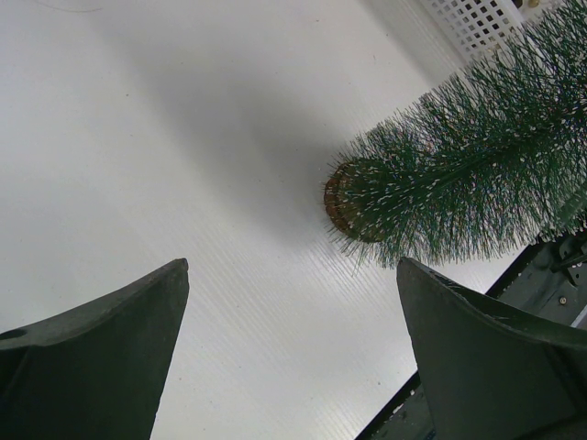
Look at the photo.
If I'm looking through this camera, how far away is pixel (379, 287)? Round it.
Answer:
39 centimeters
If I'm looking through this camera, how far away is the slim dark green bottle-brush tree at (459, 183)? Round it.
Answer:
22 centimeters
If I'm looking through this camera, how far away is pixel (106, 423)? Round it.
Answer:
9 centimeters
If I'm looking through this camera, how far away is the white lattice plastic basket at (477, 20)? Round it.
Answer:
36 centimeters
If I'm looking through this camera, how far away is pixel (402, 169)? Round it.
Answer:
24 centimeters
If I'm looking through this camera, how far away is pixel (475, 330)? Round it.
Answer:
8 centimeters
